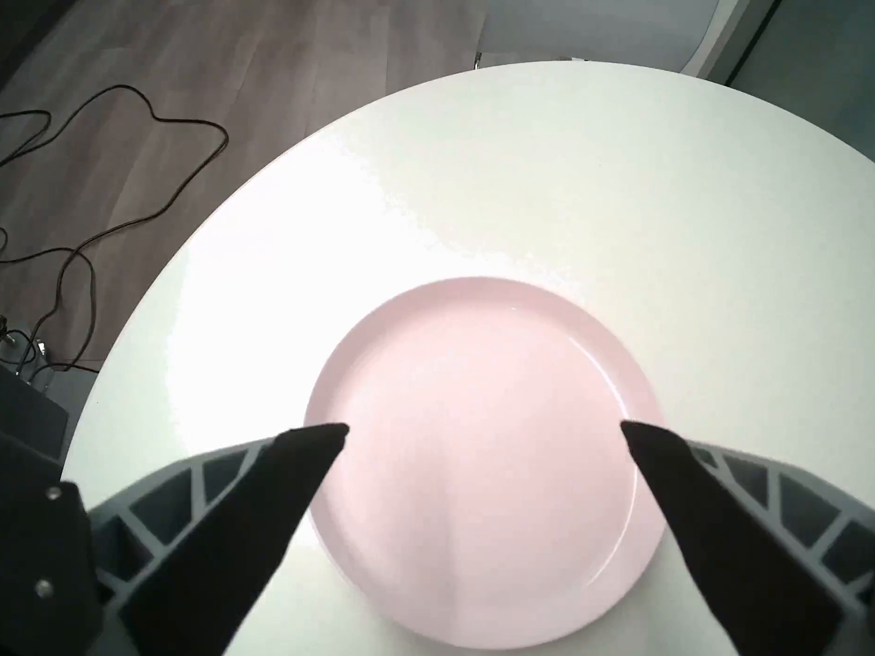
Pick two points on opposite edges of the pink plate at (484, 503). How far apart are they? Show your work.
Real size ~ 19.6 cm
Edges: (479, 277), (489, 648)
Apparent size = sqrt((489 - 479)**2 + (648 - 277)**2) = 371 px
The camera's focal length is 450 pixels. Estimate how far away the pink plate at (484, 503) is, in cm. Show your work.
Distance = focal length * real size / apparent size = 450 * 19.6 / 371 = 23.8 cm
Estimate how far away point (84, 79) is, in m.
1.427
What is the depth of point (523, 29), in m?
0.879
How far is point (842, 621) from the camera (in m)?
0.047
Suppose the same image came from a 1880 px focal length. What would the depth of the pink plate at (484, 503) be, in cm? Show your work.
Distance = focal length * real size / apparent size = 1880 * 19.6 / 371 = 99.3 cm
